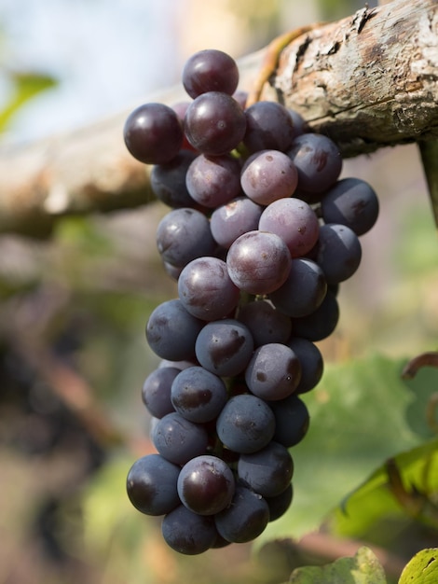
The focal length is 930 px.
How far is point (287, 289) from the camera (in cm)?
27.1
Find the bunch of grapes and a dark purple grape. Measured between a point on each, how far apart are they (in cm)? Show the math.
Bunch of grapes: pixel (236, 300), depth ≈ 27.4 cm
Dark purple grape: pixel (153, 485), depth ≈ 26.6 cm
Offset across the image ≈ 5.8 cm
Depth offset = 27.4 - 26.6 = 0.8 cm
Straight-line distance = √(offset across the image² + depth offset²) = √(5.8² + 0.8²) = 5.9 cm
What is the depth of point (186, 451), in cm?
26.6
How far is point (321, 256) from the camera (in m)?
0.28
